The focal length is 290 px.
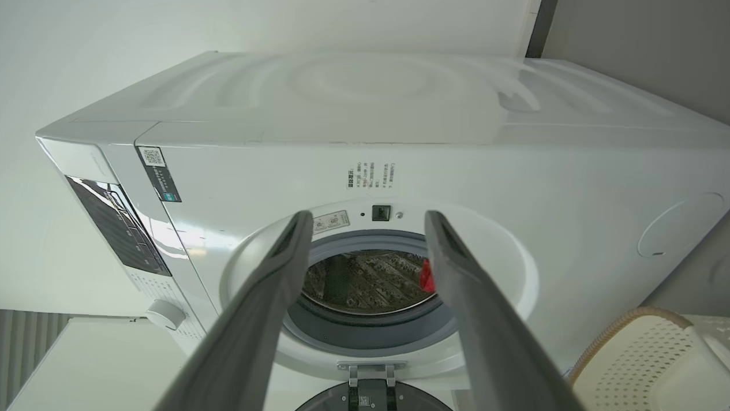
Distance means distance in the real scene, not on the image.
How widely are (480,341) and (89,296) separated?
5.859 feet

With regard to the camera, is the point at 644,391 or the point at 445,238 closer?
the point at 445,238

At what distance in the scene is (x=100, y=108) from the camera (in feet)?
1.056

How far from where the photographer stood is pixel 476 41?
76.5 centimetres

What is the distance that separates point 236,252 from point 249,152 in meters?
0.153

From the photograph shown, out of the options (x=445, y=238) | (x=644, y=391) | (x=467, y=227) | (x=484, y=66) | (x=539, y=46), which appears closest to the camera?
(x=445, y=238)

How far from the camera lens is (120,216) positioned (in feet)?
1.074

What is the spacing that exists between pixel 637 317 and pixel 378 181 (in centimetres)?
39.2

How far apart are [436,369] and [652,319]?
15.22 inches

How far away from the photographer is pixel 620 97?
0.443 meters

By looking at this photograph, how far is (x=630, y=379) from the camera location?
453 millimetres

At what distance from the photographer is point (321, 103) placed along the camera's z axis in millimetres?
366

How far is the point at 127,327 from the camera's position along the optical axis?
130.3 centimetres

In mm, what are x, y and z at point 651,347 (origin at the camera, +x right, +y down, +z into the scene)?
(434, 215, 407)

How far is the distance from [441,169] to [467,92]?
0.215 m

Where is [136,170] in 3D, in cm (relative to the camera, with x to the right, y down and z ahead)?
(-23.4, -3.6, 28.4)

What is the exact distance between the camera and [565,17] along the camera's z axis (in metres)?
0.679

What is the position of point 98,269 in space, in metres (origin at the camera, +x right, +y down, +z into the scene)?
(-1.115, 0.270, 1.142)

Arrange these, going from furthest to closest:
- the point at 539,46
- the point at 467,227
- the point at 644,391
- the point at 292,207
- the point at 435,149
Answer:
the point at 539,46
the point at 644,391
the point at 467,227
the point at 292,207
the point at 435,149

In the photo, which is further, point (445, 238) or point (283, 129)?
point (283, 129)

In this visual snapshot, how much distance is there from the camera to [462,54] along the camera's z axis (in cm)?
78.2

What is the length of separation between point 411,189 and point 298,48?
64.1 centimetres

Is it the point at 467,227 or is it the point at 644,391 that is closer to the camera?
the point at 467,227
